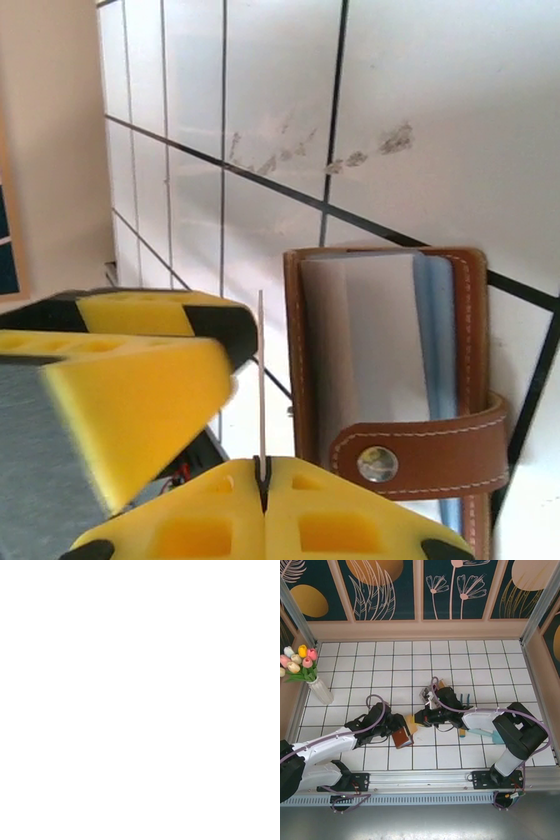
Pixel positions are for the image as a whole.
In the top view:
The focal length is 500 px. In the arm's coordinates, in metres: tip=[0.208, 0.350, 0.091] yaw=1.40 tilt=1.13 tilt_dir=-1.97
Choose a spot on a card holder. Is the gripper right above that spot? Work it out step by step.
Card holder: pixel (393, 363)
Spot straight below the gripper: (540, 399)
Offset right in the image ≈ -0.036 m
Offset up in the image ≈ 0.002 m
Image right, in the arm's axes = (cos(yaw), sin(yaw)) = (cos(1.40), sin(1.40)) = (0.170, 0.985)
Image up, in the arm's axes = (-sin(yaw), cos(yaw)) = (-0.985, 0.170)
Move = offset right × image right + offset up × image up = -0.036 × (0.170, 0.985) + 0.002 × (-0.985, 0.170) = (-0.008, -0.035) m
Target = tip + move = (0.208, 0.350) + (-0.008, -0.035) = (0.200, 0.315) m
Distance to move = √((-0.008)² + (-0.035)²) = 0.036 m
Lined up (within 0.02 m)? 0.036 ≥ 0.02, so no
